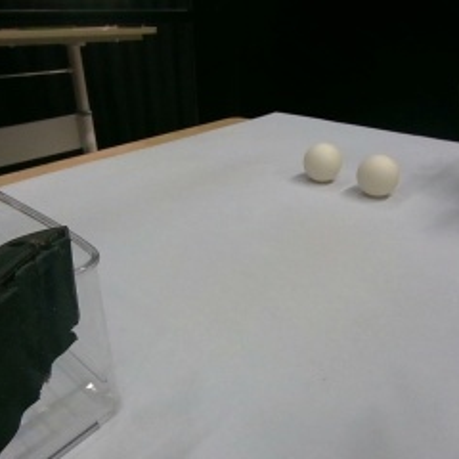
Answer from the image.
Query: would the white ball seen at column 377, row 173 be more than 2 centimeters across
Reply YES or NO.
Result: YES.
